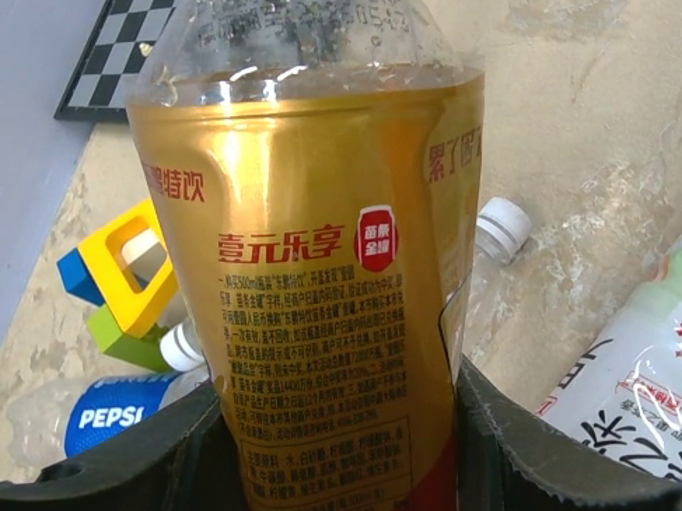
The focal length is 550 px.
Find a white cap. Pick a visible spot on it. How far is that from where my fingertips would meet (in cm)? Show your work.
Where the fingertips would meet: pixel (354, 364), depth ~ 14.8 cm
White cap: pixel (177, 350), depth ~ 35.3 cm
Forward = object depth - fingertip depth = 35.3 - 14.8 = 20.5 cm
Right of the fingertips ~ -12.6 cm
Down from the fingertips ~ 2.5 cm
Total distance = sqrt(forward**2 + right**2 + down**2) = sqrt(20.5**2 + (-12.6)**2 + 2.5**2) = 24.2 cm
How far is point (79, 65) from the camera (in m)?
0.56
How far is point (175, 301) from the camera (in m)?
0.38
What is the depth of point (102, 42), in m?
0.55
